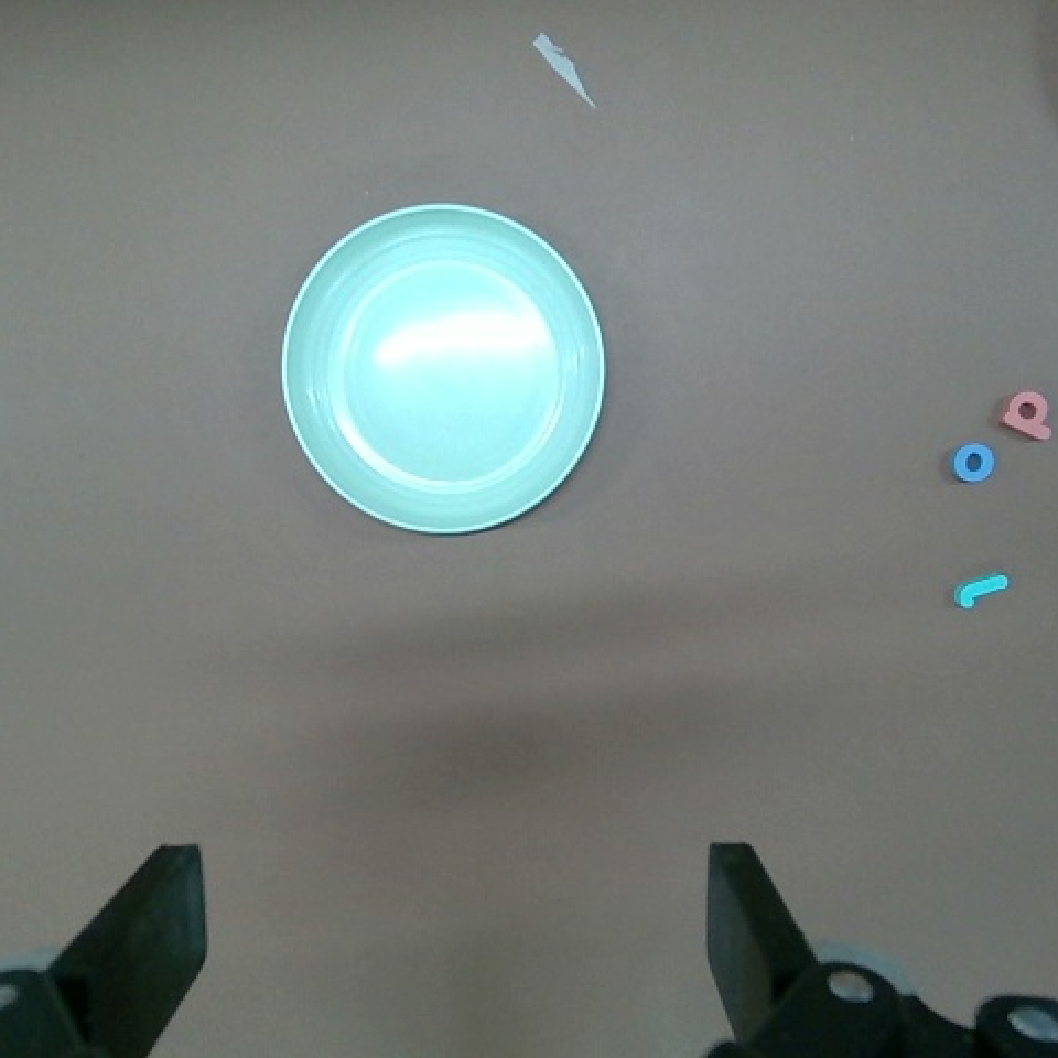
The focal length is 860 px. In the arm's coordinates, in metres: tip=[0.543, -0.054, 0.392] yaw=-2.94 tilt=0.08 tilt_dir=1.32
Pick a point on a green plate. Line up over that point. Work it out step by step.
Green plate: at (446, 369)
Going straight down, the gripper lands at: (516, 538)
Offset right in the picture ≈ -0.042 m
Offset up in the picture ≈ 0.110 m
Picture right, in the arm's axes = (cos(yaw), sin(yaw)) = (cos(-2.94), sin(-2.94)) = (-0.980, -0.200)
Picture up, in the arm's axes = (-sin(yaw), cos(yaw)) = (0.200, -0.980)
Move = offset right × picture right + offset up × picture up = -0.042 × (-0.980, -0.200) + 0.110 × (0.200, -0.980) = (0.063, -0.099) m
New position = tip + move = (0.543, -0.054) + (0.063, -0.099) = (0.606, -0.153) m
Distance to move = √(0.063² + (-0.099)²) = 0.117 m
Already lined up (within 0.02 m)? 0.117 ≥ 0.02, so no
